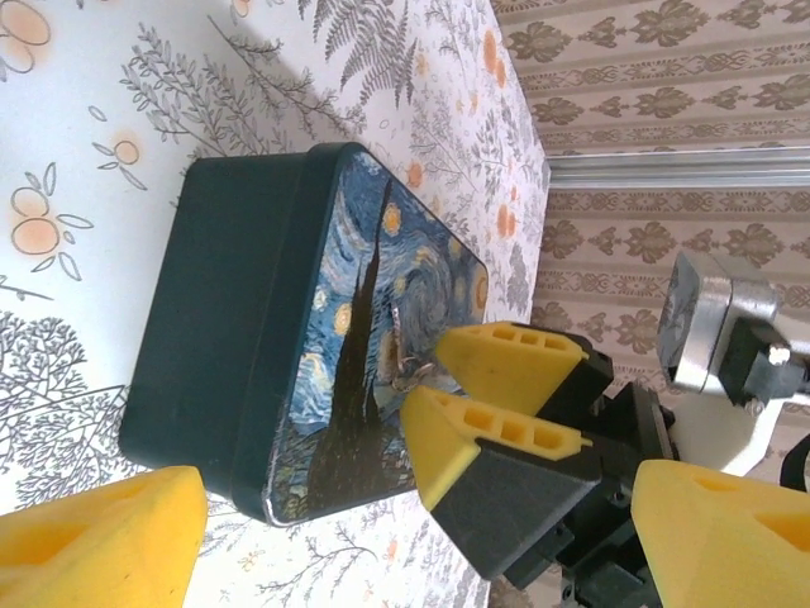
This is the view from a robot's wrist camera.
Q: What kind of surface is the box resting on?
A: It is resting on a white surface printed with plants and orange fruit-like shapes.
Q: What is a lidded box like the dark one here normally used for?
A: It is normally used for storing things.
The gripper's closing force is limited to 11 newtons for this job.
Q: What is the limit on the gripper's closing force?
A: The closing force is limited to 11 newtons.
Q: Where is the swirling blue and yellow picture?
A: On the lid of the box
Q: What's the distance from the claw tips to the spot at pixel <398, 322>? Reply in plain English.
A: Straight-line range from the fingertips to the spot at pixel <398, 322>: 11.6 cm.
